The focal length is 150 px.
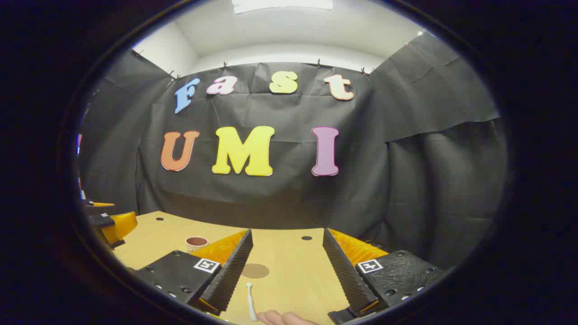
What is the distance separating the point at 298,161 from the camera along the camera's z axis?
29.67 inches

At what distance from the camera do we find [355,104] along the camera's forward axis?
0.820m

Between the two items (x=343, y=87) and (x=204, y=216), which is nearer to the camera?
(x=204, y=216)

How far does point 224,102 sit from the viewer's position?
789 millimetres

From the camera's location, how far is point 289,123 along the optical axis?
0.799 m

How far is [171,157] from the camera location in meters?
0.723

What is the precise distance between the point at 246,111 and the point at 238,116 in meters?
0.062

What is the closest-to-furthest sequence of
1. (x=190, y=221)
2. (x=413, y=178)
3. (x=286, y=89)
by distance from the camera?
1. (x=413, y=178)
2. (x=190, y=221)
3. (x=286, y=89)

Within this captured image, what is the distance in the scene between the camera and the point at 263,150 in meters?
0.763

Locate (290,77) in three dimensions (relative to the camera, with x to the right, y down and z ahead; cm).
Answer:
(-0.7, -73.4, 86.9)

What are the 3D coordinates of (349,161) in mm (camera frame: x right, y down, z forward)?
(332, -36, 779)

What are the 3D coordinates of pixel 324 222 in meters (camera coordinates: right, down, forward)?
(0.198, 0.371, 0.775)

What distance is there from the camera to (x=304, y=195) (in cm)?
75.6

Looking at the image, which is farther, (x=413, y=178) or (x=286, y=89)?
(x=286, y=89)

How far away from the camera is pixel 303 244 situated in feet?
1.896

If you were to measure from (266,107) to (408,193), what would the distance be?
3.311 feet

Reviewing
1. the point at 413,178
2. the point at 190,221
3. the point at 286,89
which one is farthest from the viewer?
the point at 286,89

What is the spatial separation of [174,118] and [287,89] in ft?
2.850

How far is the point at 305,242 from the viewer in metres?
0.601

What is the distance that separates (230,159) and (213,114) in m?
0.373

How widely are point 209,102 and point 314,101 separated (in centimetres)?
70.9

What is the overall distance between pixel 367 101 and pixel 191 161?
1.257 meters

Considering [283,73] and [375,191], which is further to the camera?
[283,73]
